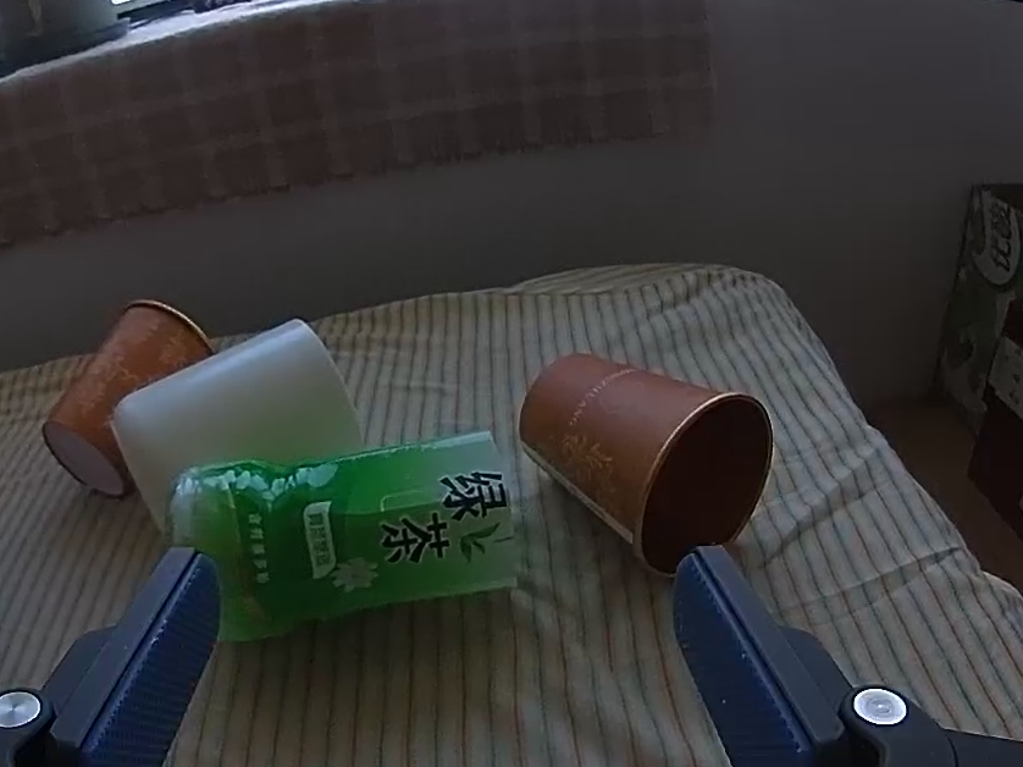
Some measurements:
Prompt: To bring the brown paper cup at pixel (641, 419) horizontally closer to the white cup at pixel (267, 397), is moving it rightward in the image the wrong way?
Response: Yes

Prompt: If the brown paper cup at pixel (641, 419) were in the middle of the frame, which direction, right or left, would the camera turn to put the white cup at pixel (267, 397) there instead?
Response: Left

